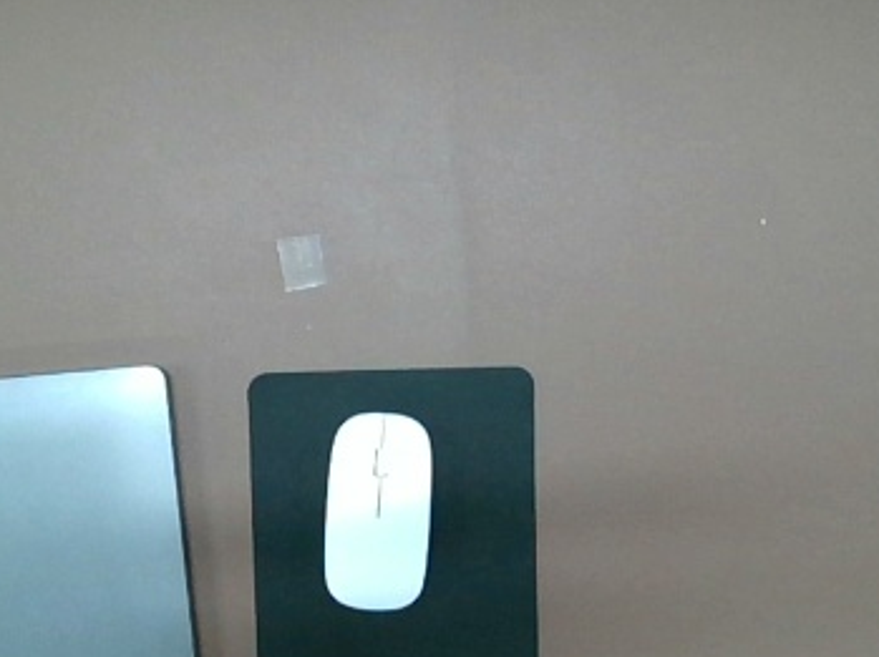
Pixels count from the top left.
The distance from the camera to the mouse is 542 millimeters.
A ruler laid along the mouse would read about 110 millimeters.
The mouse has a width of 57 millimeters.
